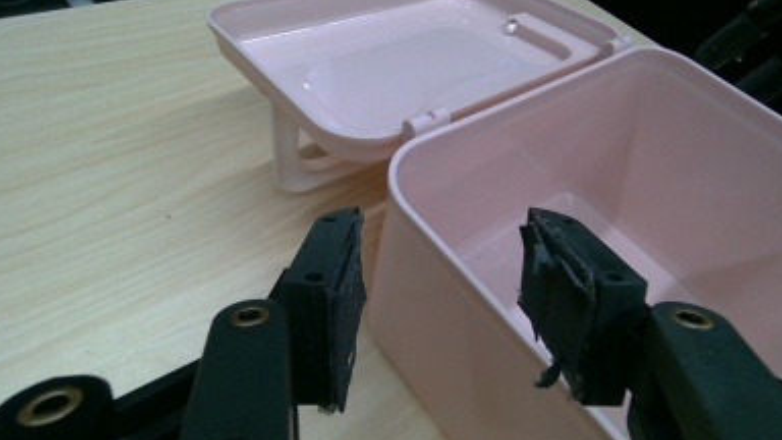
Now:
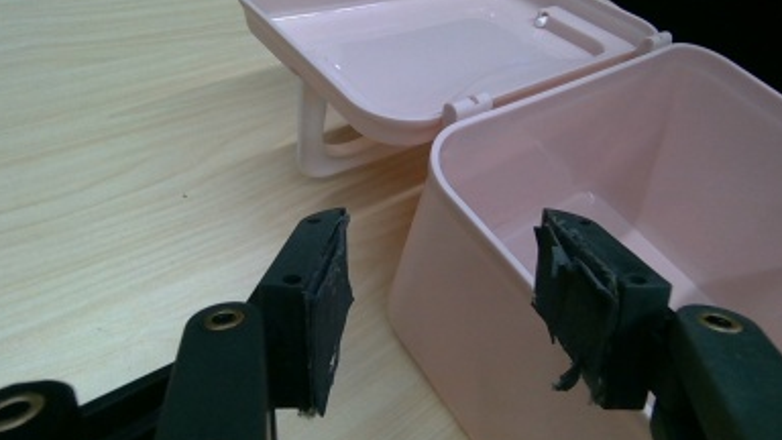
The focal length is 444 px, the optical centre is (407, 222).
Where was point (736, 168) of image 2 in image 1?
[705, 163]
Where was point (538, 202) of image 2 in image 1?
[518, 204]
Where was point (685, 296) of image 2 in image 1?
[664, 291]
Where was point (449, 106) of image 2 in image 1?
[407, 123]
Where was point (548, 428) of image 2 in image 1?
[516, 430]
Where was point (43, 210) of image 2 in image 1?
[31, 238]
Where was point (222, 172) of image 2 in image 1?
[205, 191]
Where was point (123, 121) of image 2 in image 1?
[106, 146]
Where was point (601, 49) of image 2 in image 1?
[568, 54]
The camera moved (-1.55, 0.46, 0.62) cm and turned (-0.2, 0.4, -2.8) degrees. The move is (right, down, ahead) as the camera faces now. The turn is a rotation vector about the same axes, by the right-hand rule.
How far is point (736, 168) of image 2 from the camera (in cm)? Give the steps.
Same point in image 1: (705, 163)
Lens distortion: small
With the camera's turn undone = (705, 163) rotated by (0.2, -0.4, 2.8) degrees = (703, 176)
Shift in x = 703 - 736 = -33 px
Pixels from centre = 703 - 407 = 296 px
Depth = (focal length * move right - pixels from centre * move ahead) / shift = (444 * (-1.55) - 296 * 0.62) / (-33) = (-688.2 - 183.52) / (-33) = -871.72 / (-33) = 26.4 cm
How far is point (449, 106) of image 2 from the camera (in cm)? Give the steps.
Same point in image 1: (407, 123)
Lens distortion: small
With the camera's turn undone = (407, 123) rotated by (0.2, -0.4, 2.8) degrees = (409, 121)
Shift in x = 409 - 449 = -40 px
Pixels from centre = 409 - 407 = 2 px
Depth = (focal length * move right - pixels from centre * move ahead) / shift = (444 * (-1.55) - 2 * 0.62) / (-40) = (-688.2 - 1.24) / (-40) = -689.44 / (-40) = 17.2 cm
